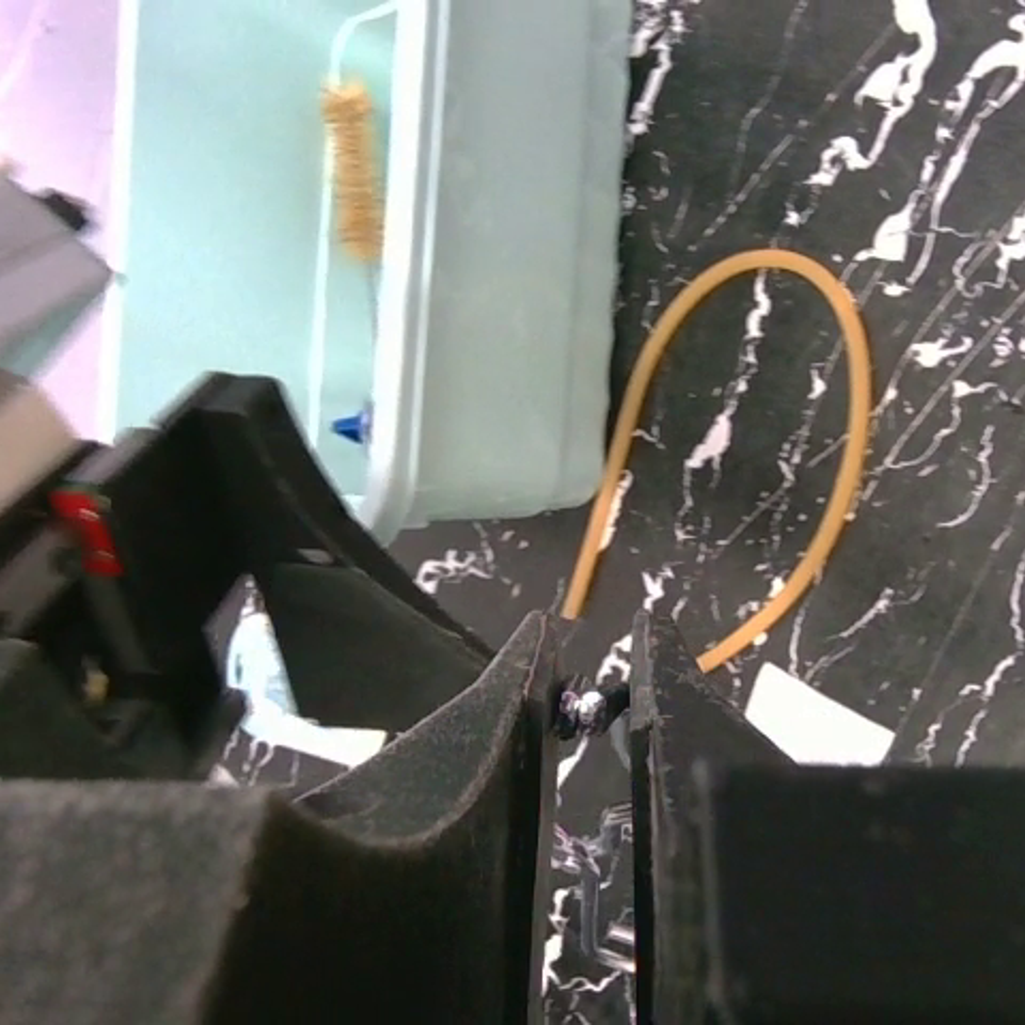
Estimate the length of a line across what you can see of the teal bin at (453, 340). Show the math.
Actual size ≈ 23.1 cm
Opposite edges: (109, 248), (614, 274)
Size in the image = √((614 − 109)² + (274 − 248)²) = 506 px
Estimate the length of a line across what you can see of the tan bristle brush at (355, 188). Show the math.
Actual size ≈ 9.1 cm
Opposite edges: (344, 84), (363, 261)
Size in the image = √((363 − 344)² + (261 − 84)²) = 178 px
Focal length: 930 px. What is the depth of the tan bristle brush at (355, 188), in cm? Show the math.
Depth = focal length × actual size / size in the image = 930 × 9.1 / 178 = 47.5 cm
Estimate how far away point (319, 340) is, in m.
0.498
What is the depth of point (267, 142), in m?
0.467
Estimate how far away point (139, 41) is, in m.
0.415
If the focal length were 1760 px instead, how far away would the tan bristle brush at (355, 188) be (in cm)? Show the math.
Depth = focal length × actual size / size in the image = 1760 × 9.1 / 178 = 90.0 cm
